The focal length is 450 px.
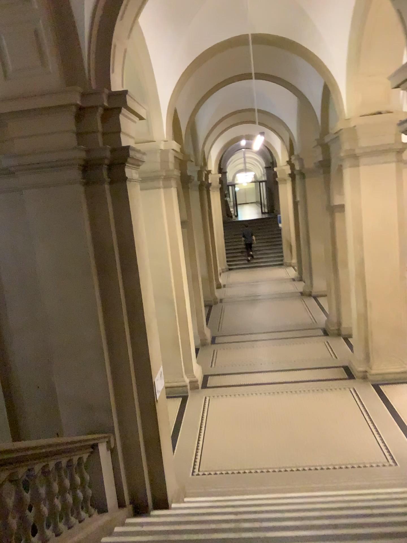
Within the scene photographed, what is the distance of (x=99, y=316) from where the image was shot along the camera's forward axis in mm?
4410

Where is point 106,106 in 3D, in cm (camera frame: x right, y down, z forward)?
(-91, -152, 420)

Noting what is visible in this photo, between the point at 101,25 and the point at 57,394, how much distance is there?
138 inches

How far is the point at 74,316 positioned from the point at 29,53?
7.75ft

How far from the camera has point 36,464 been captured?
3176mm

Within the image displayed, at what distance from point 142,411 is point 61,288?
1.54 metres

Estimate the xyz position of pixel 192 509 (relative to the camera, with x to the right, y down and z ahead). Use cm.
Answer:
(-11, 236, 448)

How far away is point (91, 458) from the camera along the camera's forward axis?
4.05 metres

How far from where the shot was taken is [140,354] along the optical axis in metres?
4.72

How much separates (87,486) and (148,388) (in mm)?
1123

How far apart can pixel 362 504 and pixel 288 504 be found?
686 mm

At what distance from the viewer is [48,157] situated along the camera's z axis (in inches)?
161

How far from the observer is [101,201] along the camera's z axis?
4.39 m

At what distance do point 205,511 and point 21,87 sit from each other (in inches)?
168

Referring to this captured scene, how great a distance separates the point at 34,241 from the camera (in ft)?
14.1

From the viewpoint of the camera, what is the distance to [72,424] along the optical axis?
4527mm

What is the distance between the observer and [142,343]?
4.72 metres

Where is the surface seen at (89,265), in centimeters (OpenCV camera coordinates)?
(-109, -4, 427)
